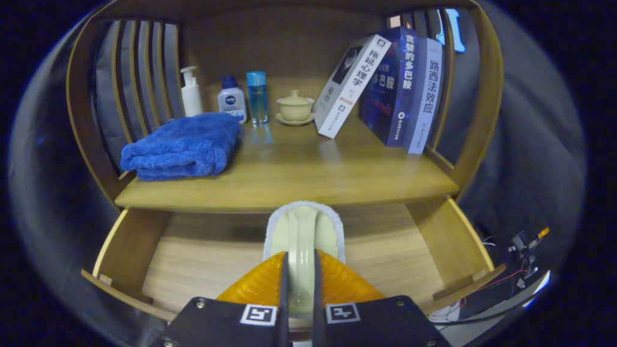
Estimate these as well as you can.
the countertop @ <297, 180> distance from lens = 9.9 inches
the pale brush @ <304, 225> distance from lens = 5.7 inches
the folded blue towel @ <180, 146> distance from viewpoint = 8.6 inches
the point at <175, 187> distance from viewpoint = 9.0 inches
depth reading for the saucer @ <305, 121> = 16.0 inches
